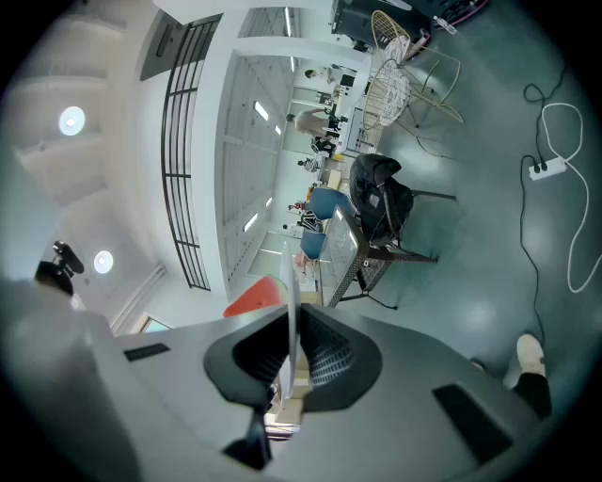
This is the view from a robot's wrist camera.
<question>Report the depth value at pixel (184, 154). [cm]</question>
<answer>Depth: 189.9cm.</answer>
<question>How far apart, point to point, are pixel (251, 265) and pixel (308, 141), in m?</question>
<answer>That's roughly 5.949m.</answer>
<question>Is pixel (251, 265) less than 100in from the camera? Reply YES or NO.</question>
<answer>NO</answer>
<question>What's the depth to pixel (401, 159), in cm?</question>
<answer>122.0cm from the camera.</answer>
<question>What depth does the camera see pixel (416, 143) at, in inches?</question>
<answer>Looks like 38.8in.</answer>
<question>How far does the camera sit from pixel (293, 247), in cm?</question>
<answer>706.7cm, roughly.</answer>
